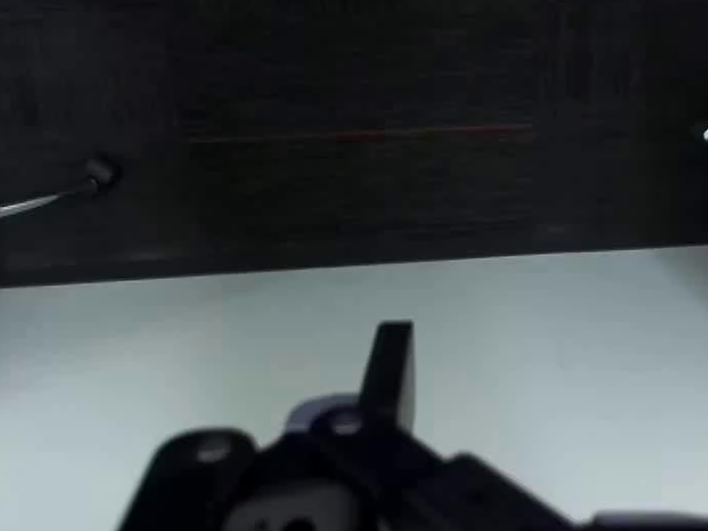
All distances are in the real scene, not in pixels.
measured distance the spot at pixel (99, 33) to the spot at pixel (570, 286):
3 ft
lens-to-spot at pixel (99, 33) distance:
4 ft
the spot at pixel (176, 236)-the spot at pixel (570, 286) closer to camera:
the spot at pixel (570, 286)
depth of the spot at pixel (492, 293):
4 ft
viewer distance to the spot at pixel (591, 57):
4 ft
